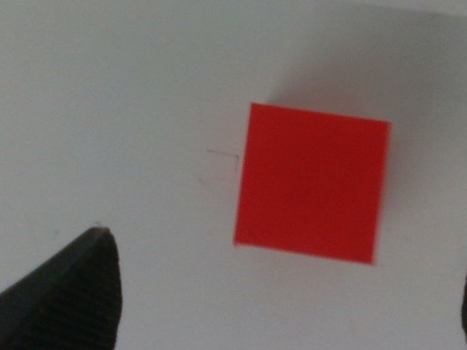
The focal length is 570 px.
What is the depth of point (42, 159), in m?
0.255
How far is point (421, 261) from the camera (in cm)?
24.3
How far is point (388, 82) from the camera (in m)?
0.243
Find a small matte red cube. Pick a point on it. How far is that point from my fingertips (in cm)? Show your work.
Where the fingertips would meet: pixel (291, 274), depth ≈ 11.9 cm
Small matte red cube: pixel (314, 165), depth ≈ 20.4 cm
Ahead = object depth - fingertip depth = 20.4 - 11.9 = 8.5 cm
Right of the fingertips ≈ 1.3 cm
Down from the fingertips ≈ -1.6 cm
Total distance = sqrt(ahead^2 + right^2 + down^2) = sqrt(8.5^2 + 1.3^2 + (-1.6)^2) = 8.7 cm
